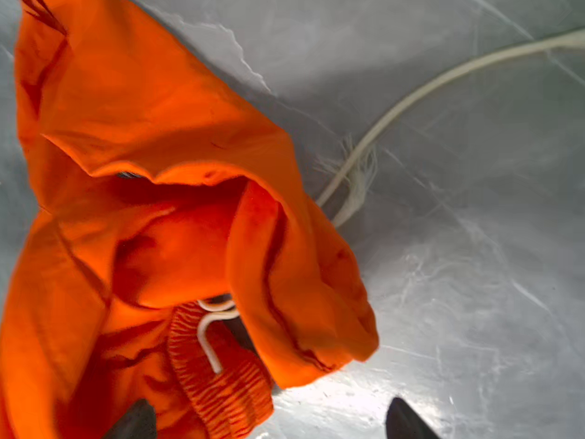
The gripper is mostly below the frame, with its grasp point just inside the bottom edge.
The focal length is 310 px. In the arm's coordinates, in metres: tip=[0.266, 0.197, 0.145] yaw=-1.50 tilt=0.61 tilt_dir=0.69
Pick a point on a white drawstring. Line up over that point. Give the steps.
White drawstring: pixel (222, 311)
Going straight down, the gripper lands at: (299, 363)
Gap right in the picture: about -0.060 m
Gap up in the picture: about 0.007 m
Picture right, in the arm's axes = (cos(yaw), sin(yaw)) = (cos(-1.50), sin(-1.50)) = (0.071, -0.997)
Picture up, in the arm's axes = (-sin(yaw), cos(yaw)) = (0.997, 0.071)
Move = gap right * picture right + gap up * picture up = -0.060 * (0.071, -0.997) + 0.007 * (0.997, 0.071) = (0.003, 0.060) m
Target = tip + move = (0.266, 0.197) + (0.003, 0.060) = (0.269, 0.257) m
Distance to move = sqrt(0.003^2 + 0.060^2) = 0.060 m
Lined up to begin with (within 0.02 m)? 0.060 >= 0.02, so no
